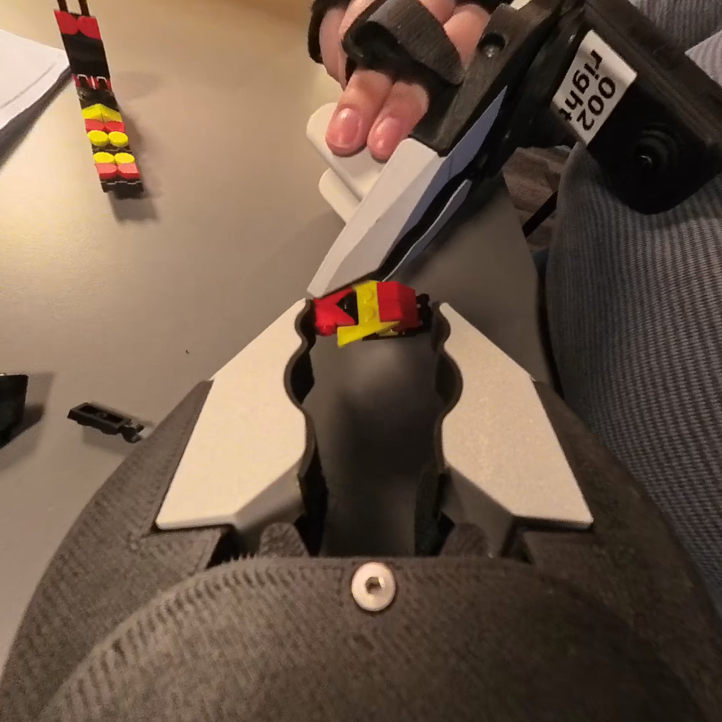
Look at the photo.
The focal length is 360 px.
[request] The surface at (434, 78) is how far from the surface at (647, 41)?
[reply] Approximately 0.100 metres
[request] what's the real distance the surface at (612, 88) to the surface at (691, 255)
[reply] Approximately 0.080 metres
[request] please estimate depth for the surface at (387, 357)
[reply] Approximately 0.187 metres
